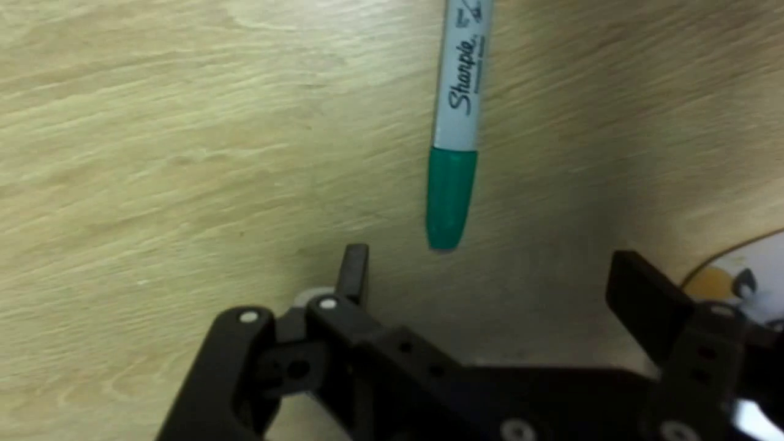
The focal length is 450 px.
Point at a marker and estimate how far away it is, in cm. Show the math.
Location: (458, 122)
Opposite edges: (433, 122), (477, 127)
Span in the image = √((477 − 433)² + (127 − 122)²) = 44 px
Physical span ≈ 2.0 cm
Distance = focal length × physical span / span in the image = 450 × 2.0 / 44 = 20.5 cm
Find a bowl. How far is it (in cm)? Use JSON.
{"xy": [762, 276], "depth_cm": 27.0}
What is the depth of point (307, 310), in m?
0.12
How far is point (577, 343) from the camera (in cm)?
27.8
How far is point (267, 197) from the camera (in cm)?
22.3
